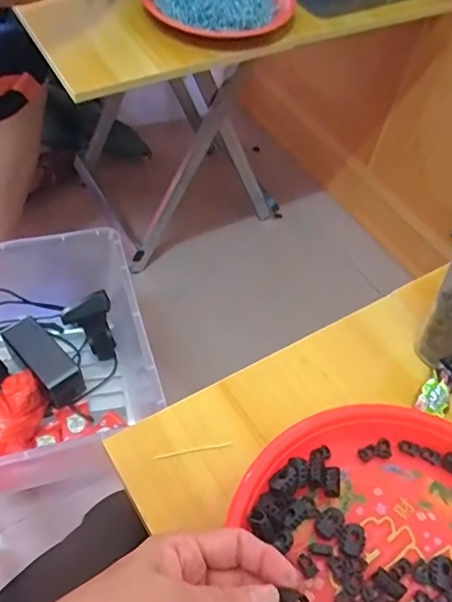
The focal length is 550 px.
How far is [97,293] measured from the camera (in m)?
0.78

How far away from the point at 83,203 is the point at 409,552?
105.5 cm

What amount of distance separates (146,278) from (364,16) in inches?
25.81

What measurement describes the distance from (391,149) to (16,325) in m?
0.85

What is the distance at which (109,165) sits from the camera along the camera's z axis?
1.45 meters

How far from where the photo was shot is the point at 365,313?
0.52 metres

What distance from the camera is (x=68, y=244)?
29.51 inches

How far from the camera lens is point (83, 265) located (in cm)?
77.8

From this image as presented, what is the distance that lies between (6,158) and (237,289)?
611 millimetres

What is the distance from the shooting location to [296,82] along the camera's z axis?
1.46 m

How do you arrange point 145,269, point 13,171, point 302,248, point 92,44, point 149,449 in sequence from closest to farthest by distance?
1. point 149,449
2. point 92,44
3. point 13,171
4. point 145,269
5. point 302,248

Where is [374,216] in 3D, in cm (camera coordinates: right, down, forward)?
(34.6, -19.7, 131.3)

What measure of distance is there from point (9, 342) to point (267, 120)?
40.85 inches

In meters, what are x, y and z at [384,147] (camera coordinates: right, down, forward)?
(0.338, -0.327, 1.205)

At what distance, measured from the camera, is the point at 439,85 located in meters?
1.03

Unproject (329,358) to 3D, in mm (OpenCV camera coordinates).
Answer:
(91, 51, 493)

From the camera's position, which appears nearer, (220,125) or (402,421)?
(402,421)

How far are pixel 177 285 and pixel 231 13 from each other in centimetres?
66.6

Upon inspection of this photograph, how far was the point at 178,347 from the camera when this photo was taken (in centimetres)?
130.8

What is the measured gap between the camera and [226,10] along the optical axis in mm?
708

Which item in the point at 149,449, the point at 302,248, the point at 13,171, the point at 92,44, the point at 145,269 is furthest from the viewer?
the point at 302,248

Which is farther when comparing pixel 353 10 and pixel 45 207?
pixel 45 207

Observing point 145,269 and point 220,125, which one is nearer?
point 220,125
